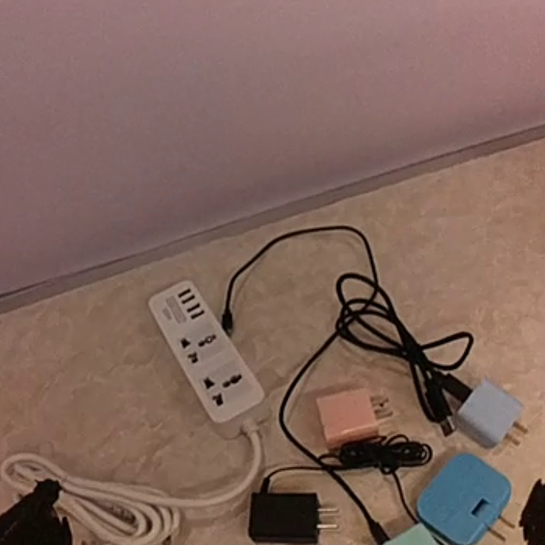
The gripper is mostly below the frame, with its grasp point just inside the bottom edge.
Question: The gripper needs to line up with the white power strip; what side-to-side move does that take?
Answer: 2.5 inches to the left

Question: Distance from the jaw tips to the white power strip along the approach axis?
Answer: 11.8 inches

